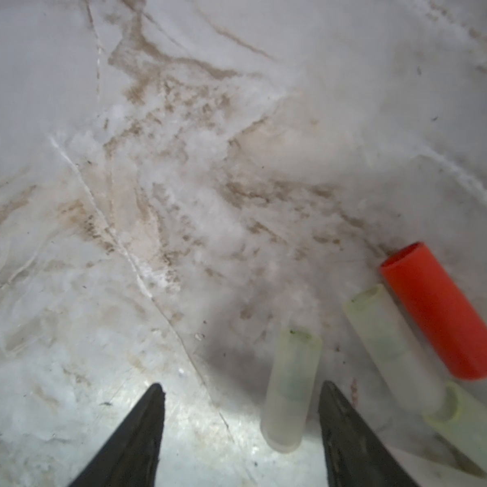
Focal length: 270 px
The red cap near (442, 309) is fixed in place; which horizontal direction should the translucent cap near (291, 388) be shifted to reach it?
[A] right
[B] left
A
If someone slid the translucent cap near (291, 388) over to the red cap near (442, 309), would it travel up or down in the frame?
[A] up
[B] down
A
